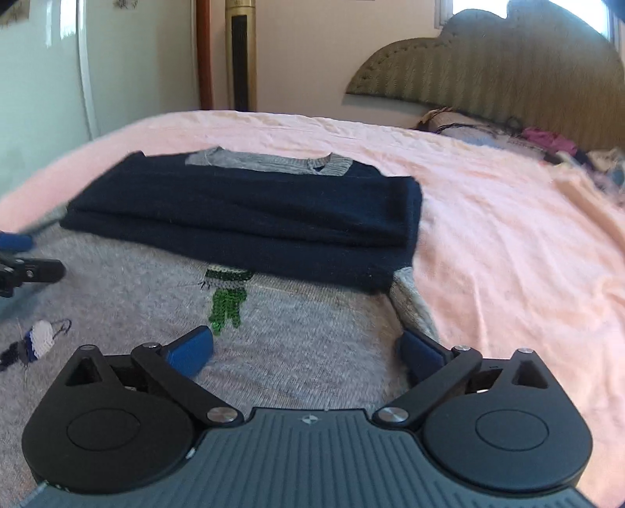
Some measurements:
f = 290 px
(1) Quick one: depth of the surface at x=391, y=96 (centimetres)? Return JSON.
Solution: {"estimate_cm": 108.6}
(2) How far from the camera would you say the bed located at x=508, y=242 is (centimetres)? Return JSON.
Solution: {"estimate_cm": 21.2}
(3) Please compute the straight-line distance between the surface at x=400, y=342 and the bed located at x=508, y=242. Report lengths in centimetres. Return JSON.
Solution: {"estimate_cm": 16.2}
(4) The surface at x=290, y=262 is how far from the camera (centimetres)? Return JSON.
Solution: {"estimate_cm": 18.1}
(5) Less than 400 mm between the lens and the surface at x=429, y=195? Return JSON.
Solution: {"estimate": true}
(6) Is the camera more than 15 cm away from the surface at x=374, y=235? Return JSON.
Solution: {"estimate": true}
